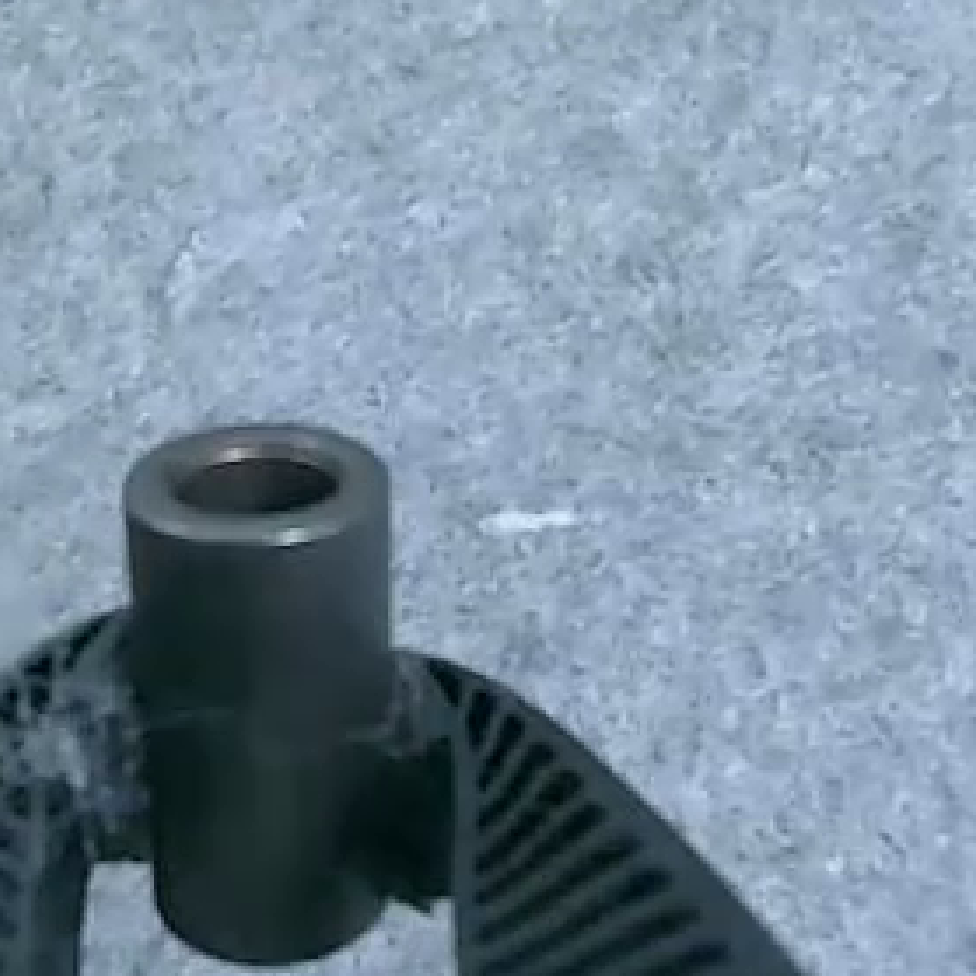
1. Find the depth of the upright sleeve. Use cm.
About 10.5 cm.
2. Give your best guess for how wide the upright sleeve is. Use cm.
About 1.8 cm.
3. Along whichever side is longest, how long is the upright sleeve, in cm?
About 4.0 cm.
